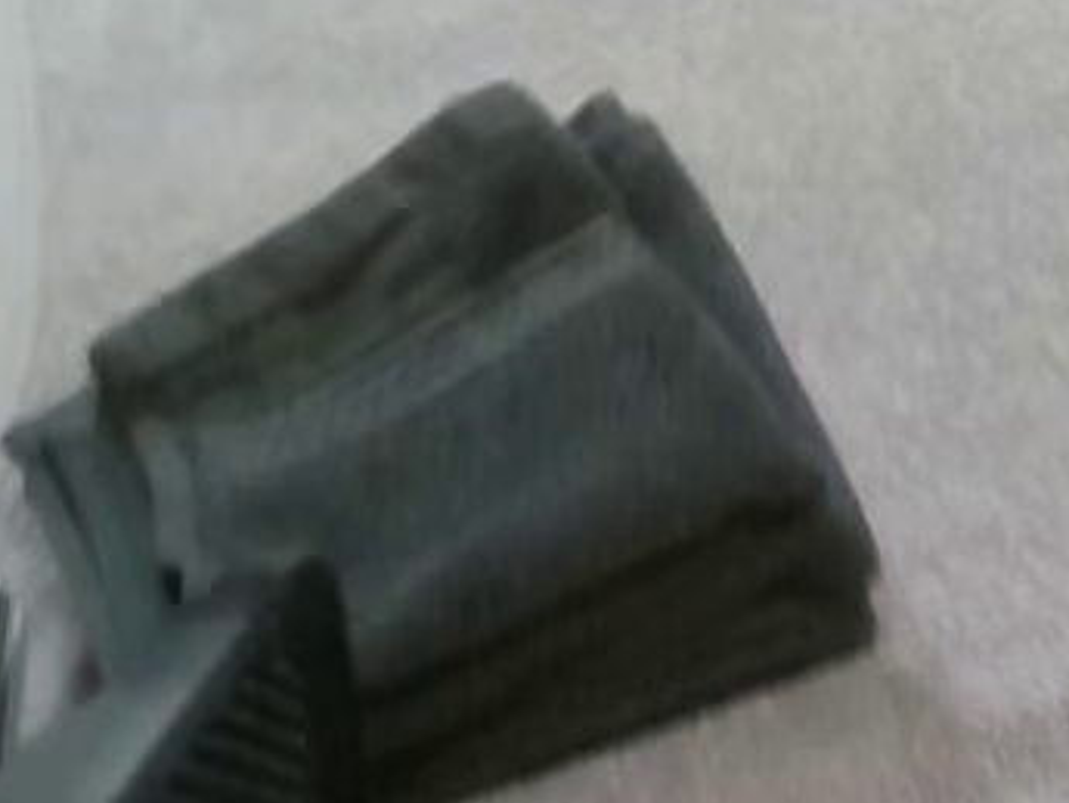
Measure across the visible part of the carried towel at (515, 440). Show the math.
Actual size ≈ 16.3 cm
Endpoints: (93, 638), (767, 323)
Apparent size = √((767 − 93)² + (638 − 323)²) = 744 px
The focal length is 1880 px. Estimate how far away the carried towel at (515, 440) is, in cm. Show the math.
Depth = focal length × actual size / apparent size = 1880 × 16.3 / 744 = 41.2 cm
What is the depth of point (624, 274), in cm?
44.1
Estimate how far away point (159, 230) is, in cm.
55.3
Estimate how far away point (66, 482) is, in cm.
45.0
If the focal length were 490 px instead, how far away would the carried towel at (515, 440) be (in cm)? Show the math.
Depth = focal length × actual size / apparent size = 490 × 16.3 / 744 = 10.7 cm
